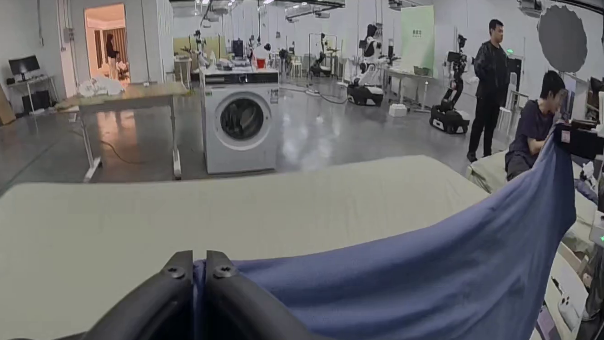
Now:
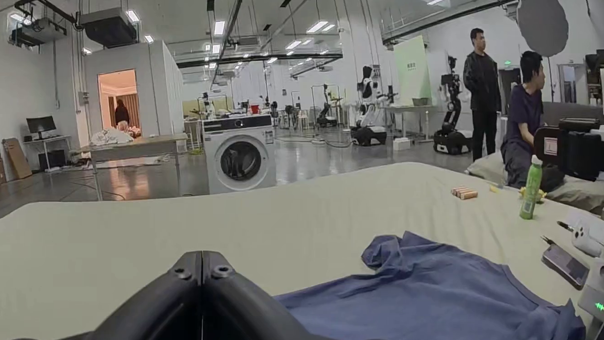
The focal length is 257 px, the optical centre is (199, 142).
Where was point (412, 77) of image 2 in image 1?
[416, 44]
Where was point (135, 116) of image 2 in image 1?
[122, 51]
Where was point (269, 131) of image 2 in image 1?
[275, 90]
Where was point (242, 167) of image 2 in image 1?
[240, 121]
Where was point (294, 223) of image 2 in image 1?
[321, 236]
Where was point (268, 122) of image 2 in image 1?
[274, 80]
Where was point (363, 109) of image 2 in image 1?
[363, 67]
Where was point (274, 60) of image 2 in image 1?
[270, 1]
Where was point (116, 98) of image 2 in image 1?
[102, 32]
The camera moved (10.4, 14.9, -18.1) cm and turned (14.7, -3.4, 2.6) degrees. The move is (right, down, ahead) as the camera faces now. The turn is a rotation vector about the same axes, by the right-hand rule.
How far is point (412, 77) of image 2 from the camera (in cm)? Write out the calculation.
Match in image 1: (416, 44)
Lens distortion: too large to triangulate
Depth by eye ≈ 402.6 cm
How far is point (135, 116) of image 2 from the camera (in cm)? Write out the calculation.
Match in image 1: (122, 51)
Lens distortion: small
Corrected for the turn = (122, 51) rotated by (-14.7, 3.4, -2.6) degrees = (140, 124)
Shift in y = 124 - 116 = 8 px, too small to triangulate
Depth by eye ≈ 739.6 cm
